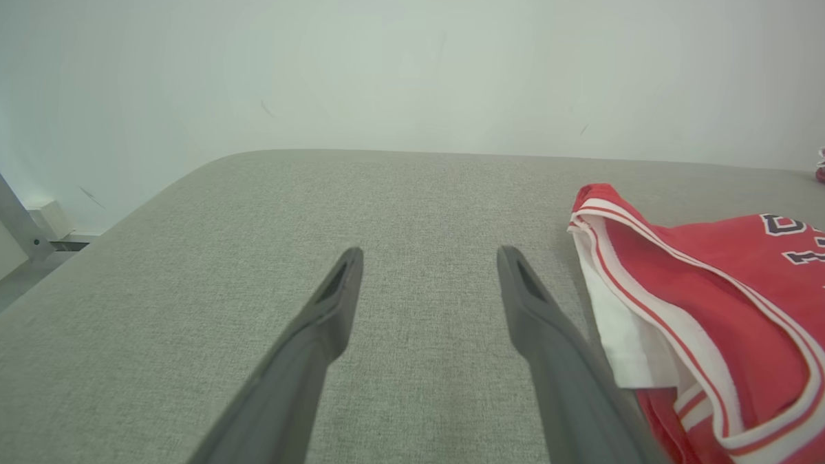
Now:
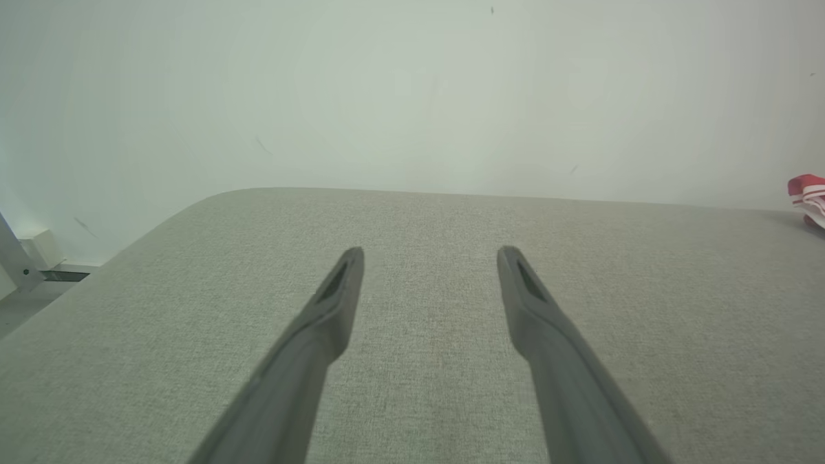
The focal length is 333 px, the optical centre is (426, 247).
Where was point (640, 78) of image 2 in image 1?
[652, 34]
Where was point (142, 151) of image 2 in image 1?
[145, 117]
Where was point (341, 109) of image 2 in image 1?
[346, 70]
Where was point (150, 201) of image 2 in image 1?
[155, 169]
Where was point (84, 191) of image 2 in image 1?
[88, 161]
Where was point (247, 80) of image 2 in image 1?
[249, 40]
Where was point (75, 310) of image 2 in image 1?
[95, 262]
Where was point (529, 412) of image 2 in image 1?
hidden
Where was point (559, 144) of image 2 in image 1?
[569, 103]
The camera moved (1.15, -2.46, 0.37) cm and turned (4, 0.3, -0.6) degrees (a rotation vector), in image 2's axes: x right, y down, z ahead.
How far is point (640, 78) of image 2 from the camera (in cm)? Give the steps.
In image 1: (652, 34)
Lens distortion: too large to triangulate
Depth ≈ 56.1 cm
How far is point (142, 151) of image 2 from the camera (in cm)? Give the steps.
In image 1: (145, 117)
Lens distortion: too large to triangulate
Depth ≈ 63.5 cm
